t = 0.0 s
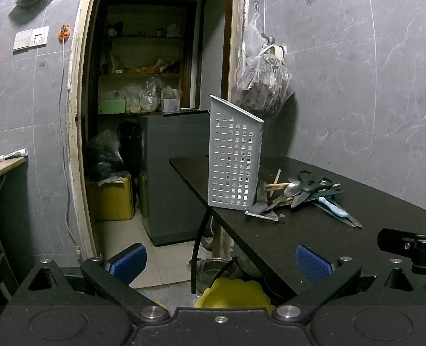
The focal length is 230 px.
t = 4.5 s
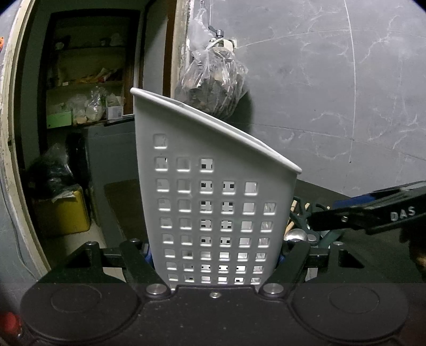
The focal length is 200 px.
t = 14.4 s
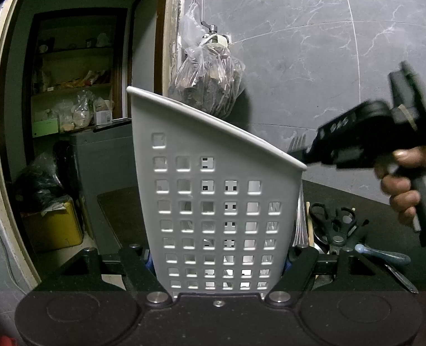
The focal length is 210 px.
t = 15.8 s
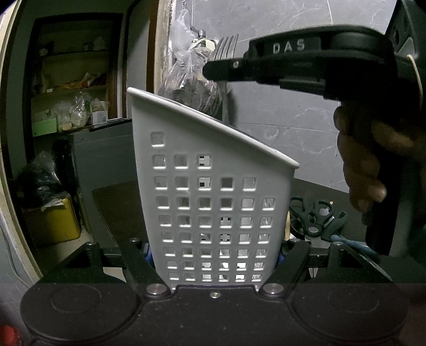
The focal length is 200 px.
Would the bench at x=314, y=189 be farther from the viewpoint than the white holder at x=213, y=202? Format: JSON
{"estimate": true}
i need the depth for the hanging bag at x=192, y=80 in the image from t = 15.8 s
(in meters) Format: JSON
{"estimate_m": 0.492}
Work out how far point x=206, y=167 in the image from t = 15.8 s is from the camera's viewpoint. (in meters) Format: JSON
{"estimate_m": 0.084}
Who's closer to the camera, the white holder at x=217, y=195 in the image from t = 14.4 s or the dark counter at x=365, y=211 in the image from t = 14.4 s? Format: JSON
{"estimate": "white holder"}
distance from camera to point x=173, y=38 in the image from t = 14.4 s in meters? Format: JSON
{"estimate_m": 0.709}
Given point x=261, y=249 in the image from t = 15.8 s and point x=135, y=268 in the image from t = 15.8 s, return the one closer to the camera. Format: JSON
{"estimate": "point x=135, y=268 in the image from t = 15.8 s"}
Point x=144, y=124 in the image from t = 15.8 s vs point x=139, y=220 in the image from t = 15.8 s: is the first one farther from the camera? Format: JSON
{"estimate": false}
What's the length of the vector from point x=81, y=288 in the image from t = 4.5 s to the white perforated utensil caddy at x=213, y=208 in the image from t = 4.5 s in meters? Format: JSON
{"estimate_m": 0.068}
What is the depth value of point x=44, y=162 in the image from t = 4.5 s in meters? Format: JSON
{"estimate_m": 1.158}
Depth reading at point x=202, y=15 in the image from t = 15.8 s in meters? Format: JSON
{"estimate_m": 0.641}
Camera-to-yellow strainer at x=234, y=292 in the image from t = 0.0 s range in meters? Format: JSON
{"estimate_m": 0.575}
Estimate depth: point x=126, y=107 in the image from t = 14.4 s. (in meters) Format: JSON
{"estimate_m": 1.723}
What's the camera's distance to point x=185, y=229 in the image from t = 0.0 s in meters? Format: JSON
{"estimate_m": 1.534}
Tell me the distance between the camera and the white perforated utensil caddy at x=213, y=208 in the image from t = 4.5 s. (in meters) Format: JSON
{"estimate_m": 0.094}
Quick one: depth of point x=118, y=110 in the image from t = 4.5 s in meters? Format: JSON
{"estimate_m": 1.637}
